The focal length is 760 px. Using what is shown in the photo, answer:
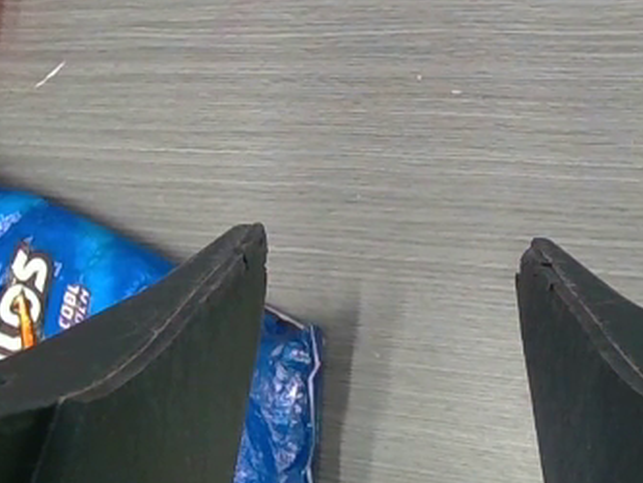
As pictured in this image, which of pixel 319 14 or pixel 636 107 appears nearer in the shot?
pixel 636 107

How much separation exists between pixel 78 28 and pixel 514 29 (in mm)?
267

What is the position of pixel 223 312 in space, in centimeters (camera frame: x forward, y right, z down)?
(12.1, -1.5, 1.1)

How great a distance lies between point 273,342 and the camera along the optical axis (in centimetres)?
37.2

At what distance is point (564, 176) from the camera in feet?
1.174

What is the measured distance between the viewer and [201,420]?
4.37 inches

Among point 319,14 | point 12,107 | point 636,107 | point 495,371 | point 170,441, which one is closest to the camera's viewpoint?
point 170,441

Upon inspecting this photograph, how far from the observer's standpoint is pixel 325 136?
1.331ft

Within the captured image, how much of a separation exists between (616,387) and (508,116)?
0.304 meters

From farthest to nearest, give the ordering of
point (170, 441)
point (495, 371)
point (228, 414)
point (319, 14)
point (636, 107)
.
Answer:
1. point (319, 14)
2. point (495, 371)
3. point (636, 107)
4. point (228, 414)
5. point (170, 441)

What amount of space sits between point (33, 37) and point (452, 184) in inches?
11.17

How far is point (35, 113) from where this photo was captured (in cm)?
47.8

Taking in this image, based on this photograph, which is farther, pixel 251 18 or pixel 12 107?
pixel 12 107

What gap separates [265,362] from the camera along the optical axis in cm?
36.8

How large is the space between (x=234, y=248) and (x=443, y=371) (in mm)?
262

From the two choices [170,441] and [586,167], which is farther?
[586,167]

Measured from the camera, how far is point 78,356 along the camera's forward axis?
90 mm

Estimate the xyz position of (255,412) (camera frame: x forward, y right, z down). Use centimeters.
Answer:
(37.3, -3.0, 8.0)

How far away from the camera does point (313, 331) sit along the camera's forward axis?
0.357 metres

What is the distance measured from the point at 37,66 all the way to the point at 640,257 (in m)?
0.370

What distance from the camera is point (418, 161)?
0.386m

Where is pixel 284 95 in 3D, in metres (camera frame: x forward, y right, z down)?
(0.415, -0.020, -0.080)

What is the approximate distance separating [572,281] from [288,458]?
279 millimetres
